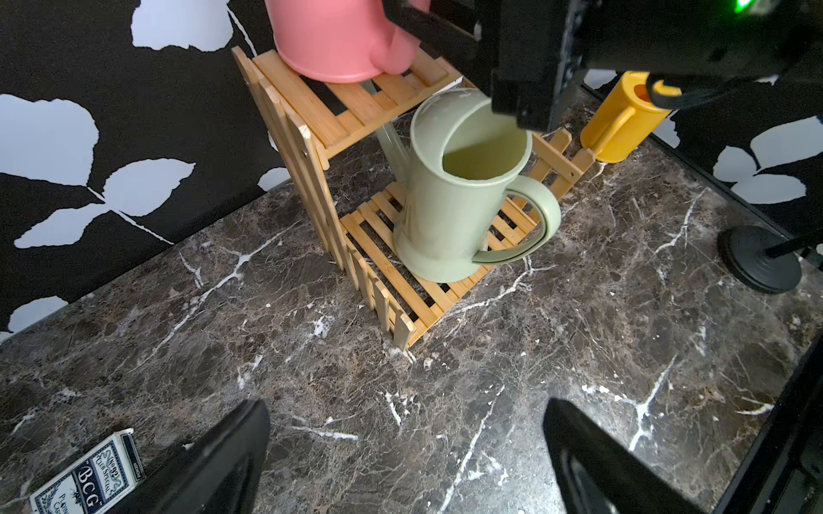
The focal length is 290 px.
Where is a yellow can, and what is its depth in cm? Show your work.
Location: (627, 116)
Opposite edges: (605, 100), (645, 137)
Size in pixels = √((645 − 605)² + (137 − 100)²) = 54 px
Physical size ≈ 9.1 cm
Depth = focal length × physical size / size in pixels = 290 × 9.1 / 54 = 48.9 cm
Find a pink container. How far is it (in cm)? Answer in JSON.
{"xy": [338, 41], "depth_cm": 17.1}
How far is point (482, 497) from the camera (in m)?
0.343
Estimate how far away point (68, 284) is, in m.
0.410
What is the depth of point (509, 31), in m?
0.096
